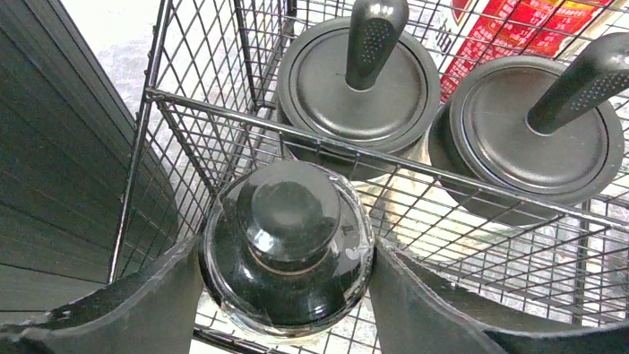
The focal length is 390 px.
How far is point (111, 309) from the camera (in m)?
0.08
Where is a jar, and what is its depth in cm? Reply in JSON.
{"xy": [287, 251], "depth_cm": 9.4}
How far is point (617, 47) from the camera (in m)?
0.10
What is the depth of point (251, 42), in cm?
22.4
